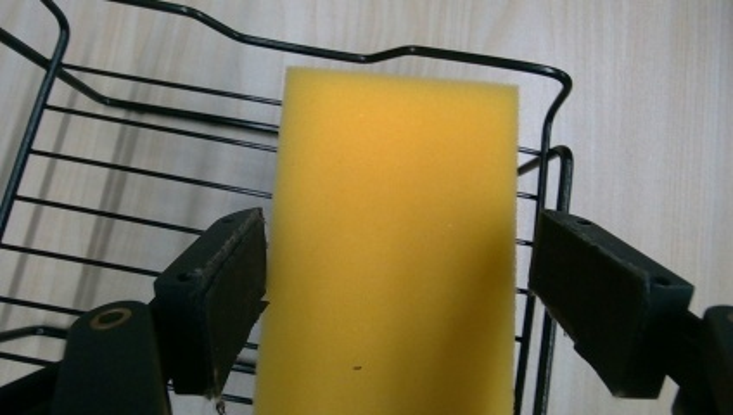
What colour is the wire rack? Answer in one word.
Black
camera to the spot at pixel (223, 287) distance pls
approx. 71 mm
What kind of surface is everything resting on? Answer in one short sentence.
It is a pale surface with a wood-grain look.
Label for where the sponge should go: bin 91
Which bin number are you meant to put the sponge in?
Bin 91
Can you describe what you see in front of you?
A yellow sponge is between my two dark gripper fingers, with a black wire rack or basket under it. The rack is on a pale surface with a wood-grain look.
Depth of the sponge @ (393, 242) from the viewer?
approx. 109 mm
